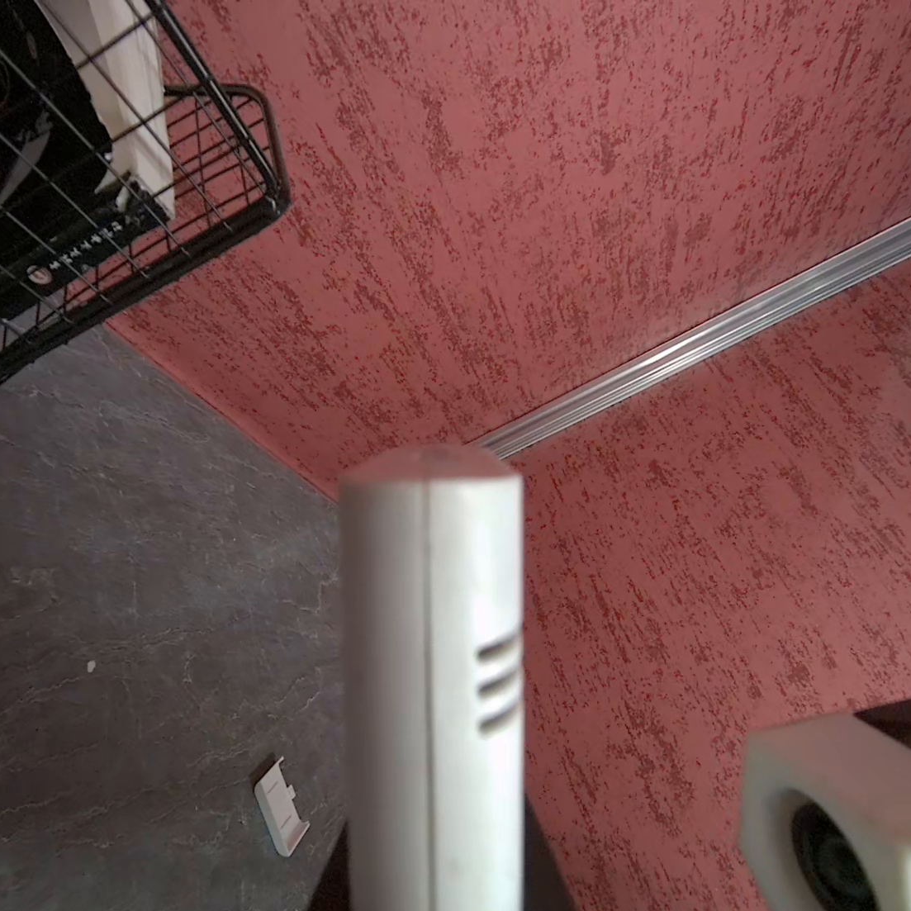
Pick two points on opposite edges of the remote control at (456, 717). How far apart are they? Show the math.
True size ≈ 1.6 cm
Edges: (346, 718), (524, 717)
Apparent size = √((524 - 346)² + (718 - 717)²) = 178 px
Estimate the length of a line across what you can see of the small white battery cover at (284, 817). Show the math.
True size ≈ 5.9 cm
Edges: (266, 772), (296, 845)
Apparent size = √((296 - 266)² + (845 - 772)²) = 79 px
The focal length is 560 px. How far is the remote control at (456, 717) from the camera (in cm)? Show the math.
Distance = focal length × true size / apparent size = 560 × 1.6 / 178 = 5.0 cm
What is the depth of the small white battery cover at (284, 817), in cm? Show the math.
Distance = focal length × true size / apparent size = 560 × 5.9 / 79 = 41.8 cm
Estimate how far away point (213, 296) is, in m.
0.520
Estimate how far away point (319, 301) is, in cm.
55.8
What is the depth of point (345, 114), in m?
0.424
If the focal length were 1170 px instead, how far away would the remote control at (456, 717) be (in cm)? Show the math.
Distance = focal length × true size / apparent size = 1170 × 1.6 / 178 = 10.5 cm
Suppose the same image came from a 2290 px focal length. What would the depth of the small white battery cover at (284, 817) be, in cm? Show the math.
Distance = focal length × true size / apparent size = 2290 × 5.9 / 79 = 171.0 cm
